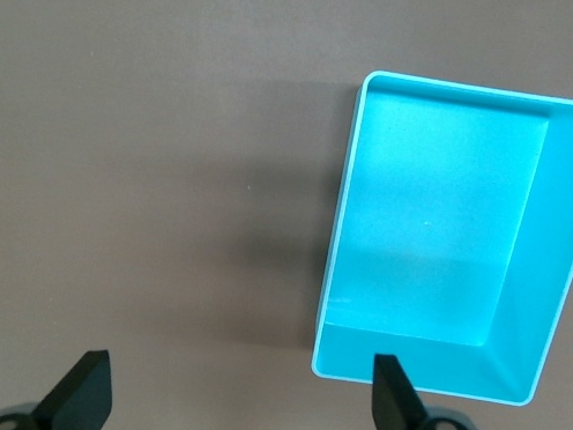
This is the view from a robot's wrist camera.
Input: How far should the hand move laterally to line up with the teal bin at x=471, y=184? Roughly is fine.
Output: right 244 mm
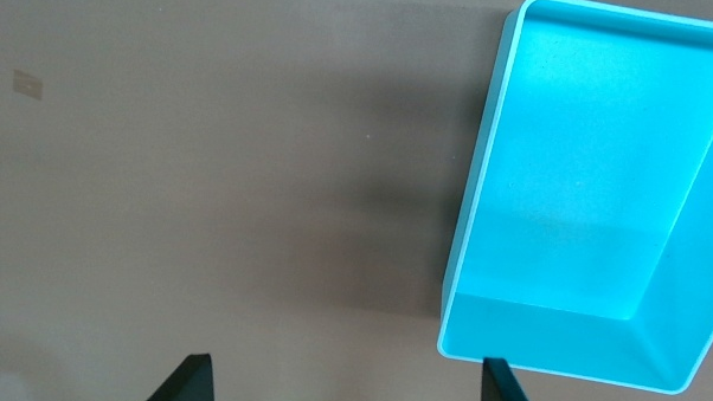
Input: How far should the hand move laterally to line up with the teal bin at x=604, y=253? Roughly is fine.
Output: right 252 mm
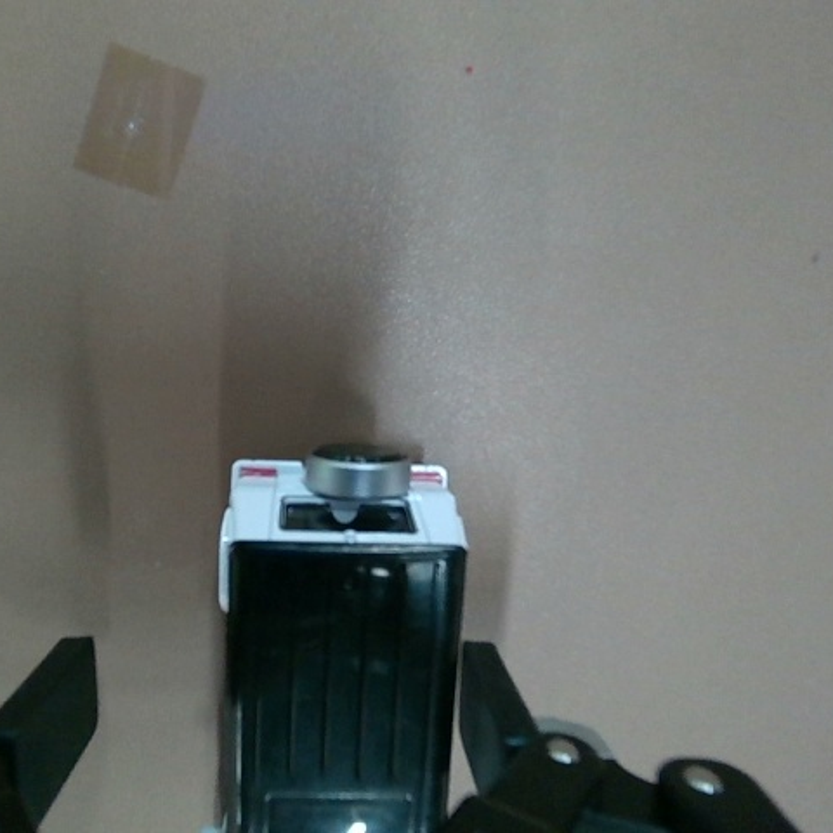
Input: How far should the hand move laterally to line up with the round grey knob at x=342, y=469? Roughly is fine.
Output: right 13 mm
